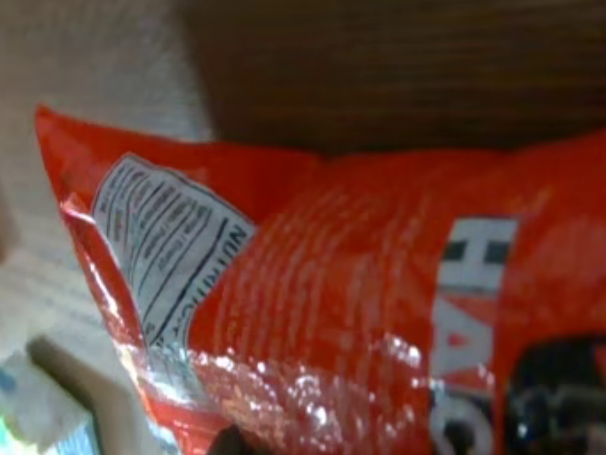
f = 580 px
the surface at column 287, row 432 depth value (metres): 0.071
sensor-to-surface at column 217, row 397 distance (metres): 0.080
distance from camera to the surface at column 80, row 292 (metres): 0.176
